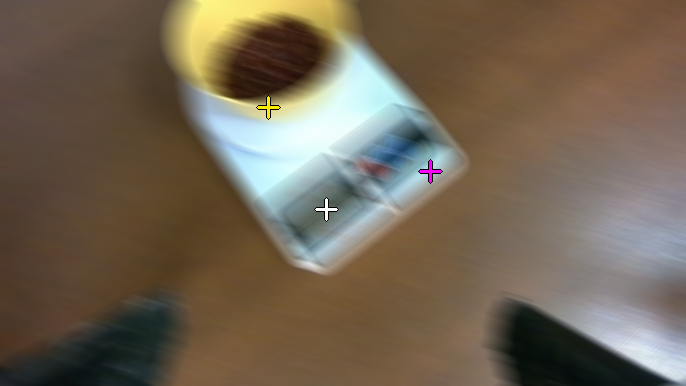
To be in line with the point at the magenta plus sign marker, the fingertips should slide 7 cm right.
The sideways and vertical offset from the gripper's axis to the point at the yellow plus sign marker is 5 cm left and 2 cm up.
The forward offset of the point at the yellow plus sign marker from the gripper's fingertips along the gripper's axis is 16 cm.
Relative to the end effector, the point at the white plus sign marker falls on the left.
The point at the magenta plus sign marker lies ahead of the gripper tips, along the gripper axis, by 19 cm.
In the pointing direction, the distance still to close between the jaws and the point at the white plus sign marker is 17 cm.
